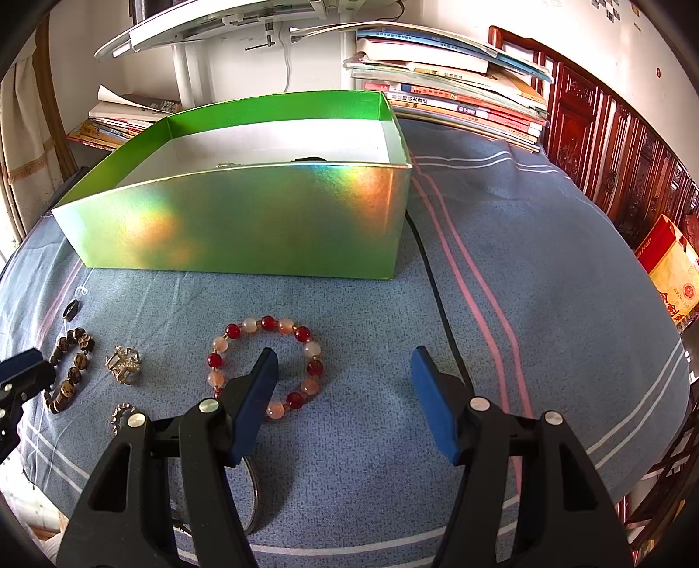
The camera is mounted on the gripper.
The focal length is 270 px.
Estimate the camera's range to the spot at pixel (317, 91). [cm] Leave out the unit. 23.0
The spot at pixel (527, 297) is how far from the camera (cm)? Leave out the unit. 14.9
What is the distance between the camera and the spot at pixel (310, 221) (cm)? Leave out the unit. 12.6
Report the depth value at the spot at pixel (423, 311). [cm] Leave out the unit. 14.5
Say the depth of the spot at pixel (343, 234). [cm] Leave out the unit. 13.1
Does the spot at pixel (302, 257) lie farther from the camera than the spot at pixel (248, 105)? no
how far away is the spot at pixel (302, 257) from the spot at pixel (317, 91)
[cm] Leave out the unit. 20.6
